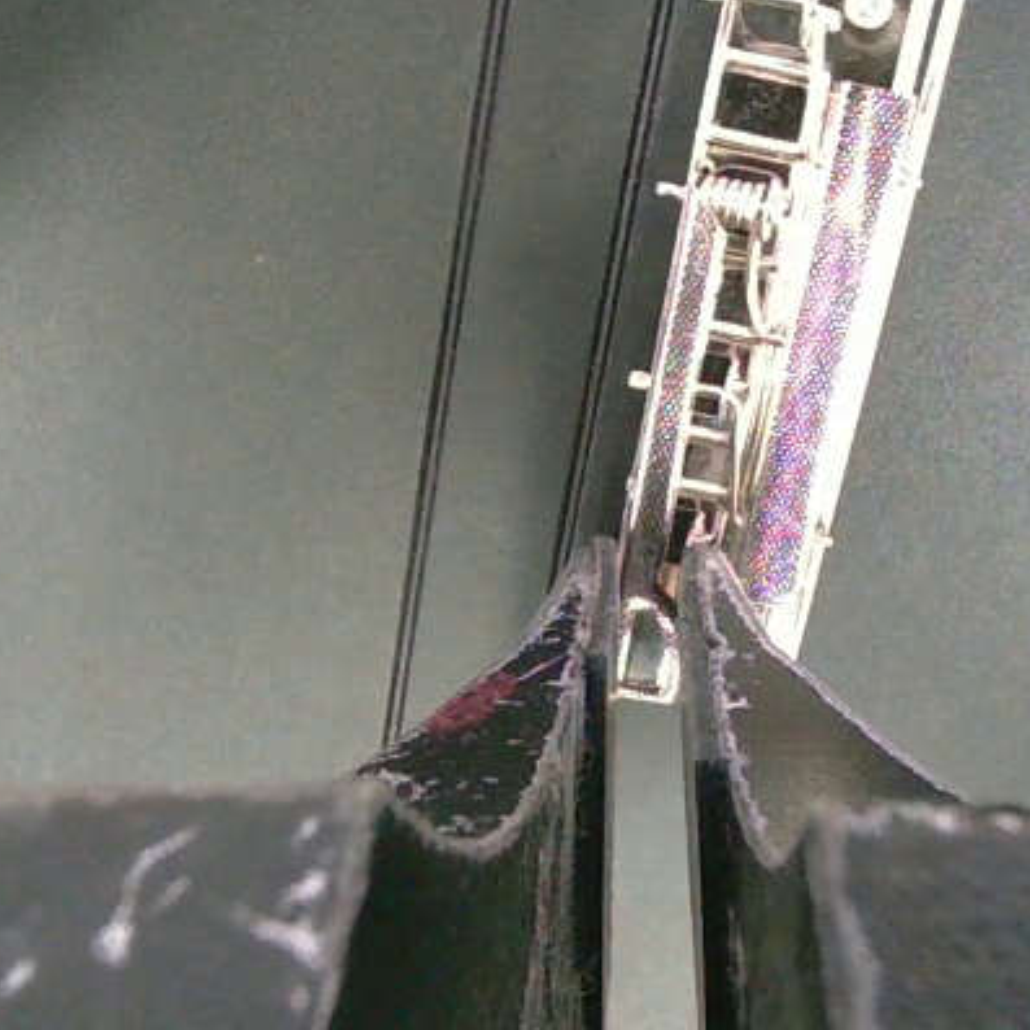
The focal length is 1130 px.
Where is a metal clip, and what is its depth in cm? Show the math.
Pixel: (841, 16)
Edge pixels: (665, 301), (872, 350)
Apparent size = √((872 - 665)² + (350 - 301)²) = 213 px
Physical size ≈ 2.6 cm
Depth = focal length × physical size / apparent size = 1130 × 2.6 / 213 = 13.8 cm
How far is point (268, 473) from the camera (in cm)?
15.4
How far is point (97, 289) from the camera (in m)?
0.147
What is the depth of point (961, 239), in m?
0.146
